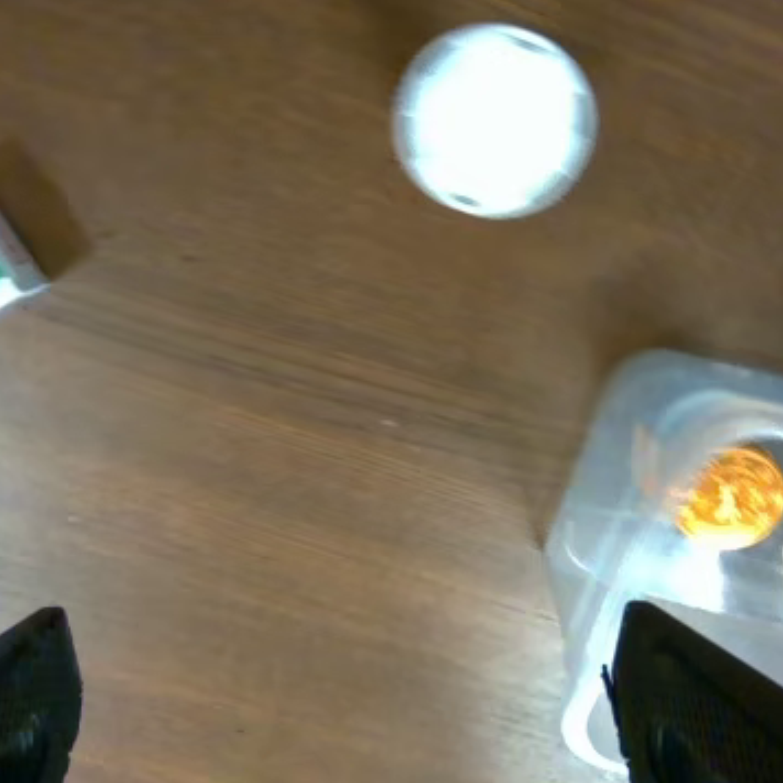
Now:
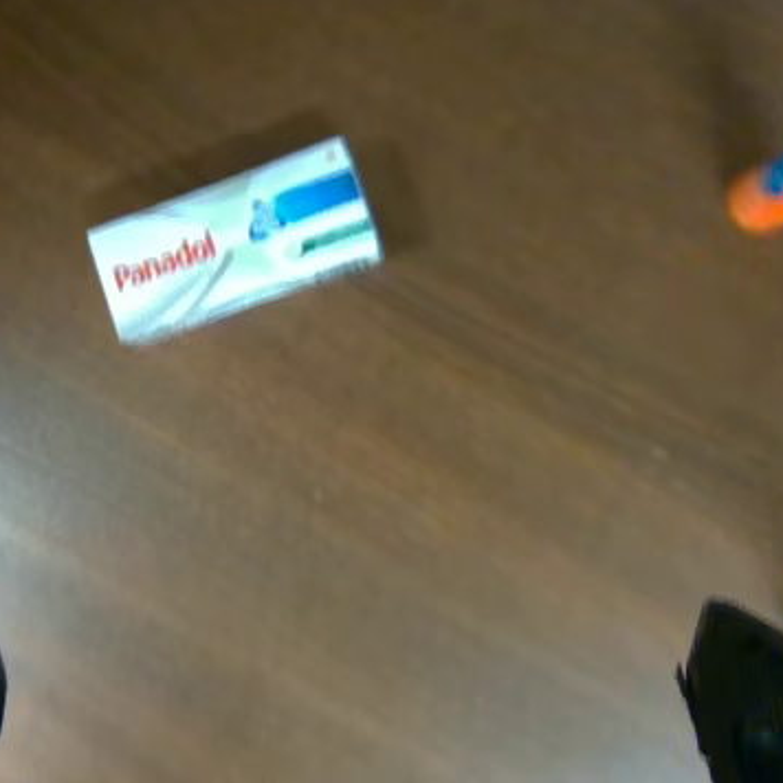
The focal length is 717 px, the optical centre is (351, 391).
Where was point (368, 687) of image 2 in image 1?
[175, 664]
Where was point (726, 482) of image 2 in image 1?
[464, 439]
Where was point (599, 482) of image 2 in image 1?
[336, 461]
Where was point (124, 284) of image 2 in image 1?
out of view
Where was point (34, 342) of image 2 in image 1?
out of view
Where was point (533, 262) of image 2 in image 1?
[210, 251]
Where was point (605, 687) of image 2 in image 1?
[385, 632]
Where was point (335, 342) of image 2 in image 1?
[35, 374]
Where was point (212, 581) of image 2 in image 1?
[8, 605]
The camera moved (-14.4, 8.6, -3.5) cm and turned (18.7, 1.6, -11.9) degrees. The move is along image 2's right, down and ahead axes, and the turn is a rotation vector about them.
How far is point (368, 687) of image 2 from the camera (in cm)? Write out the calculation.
In image 1: (175, 664)
Lens distortion: small
With the camera's turn undone = (175, 664) rotated by (-18.7, -1.6, 11.9) degrees = (25, 927)
Disparity in x = 25 - 368 = -343 px
Pixels from centre = 25 - 351 = -326 px
Depth = (focal length * move right - pixels from centre * move ahead) / disparity = (717 * (-14.4) - (-326) * (-3.5)) / (-343) = (-10324.8 - 1141) / (-343) = -11465.8 / (-343) = 33.4 cm
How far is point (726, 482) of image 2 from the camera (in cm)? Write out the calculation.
In image 1: (464, 439)
Lens distortion: small
With the camera's turn undone = (464, 439) rotated by (-18.7, -1.6, 11.9) degrees = (413, 709)
Disparity in x = 413 - 726 = -313 px
Pixels from centre = 413 - 351 = 62 px
Depth = (focal length * move right - pixels from centre * move ahead) / disparity = (717 * (-14.4) - 62 * (-3.5)) / (-313) = (-10324.8 - (-217)) / (-313) = -10107.8 / (-313) = 32.3 cm
